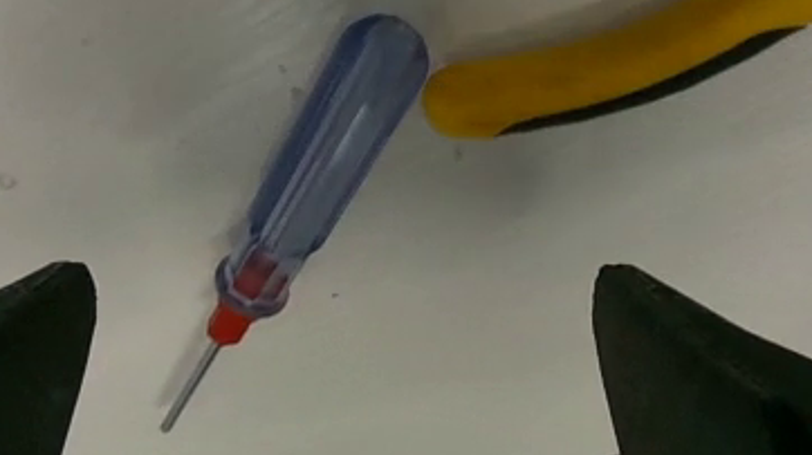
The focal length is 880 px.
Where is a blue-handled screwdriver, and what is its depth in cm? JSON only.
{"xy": [315, 178], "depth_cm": 15.7}
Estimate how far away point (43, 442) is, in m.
0.13
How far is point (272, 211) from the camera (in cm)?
16.3
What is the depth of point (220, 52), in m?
0.15
